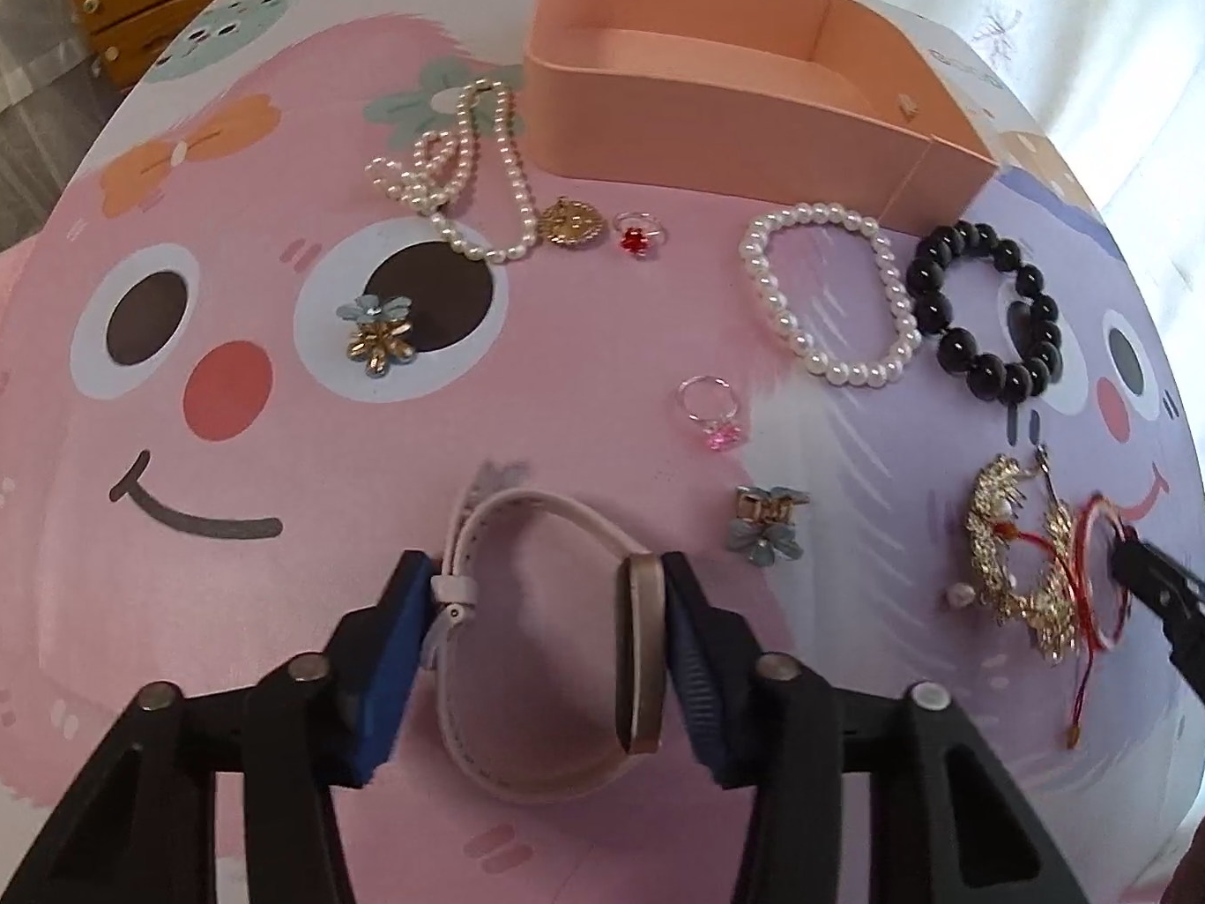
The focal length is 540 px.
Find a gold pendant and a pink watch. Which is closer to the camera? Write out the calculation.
Gold pendant: pixel (571, 220), depth: about 17.3 cm
Pink watch: pixel (638, 638), depth: about 10.0 cm
Comparison: 10.0 < 17.3
Answer: pink watch
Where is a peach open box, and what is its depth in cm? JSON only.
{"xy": [726, 98], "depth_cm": 14.4}
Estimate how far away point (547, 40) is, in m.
0.20
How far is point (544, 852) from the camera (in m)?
0.10
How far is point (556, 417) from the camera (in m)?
0.15
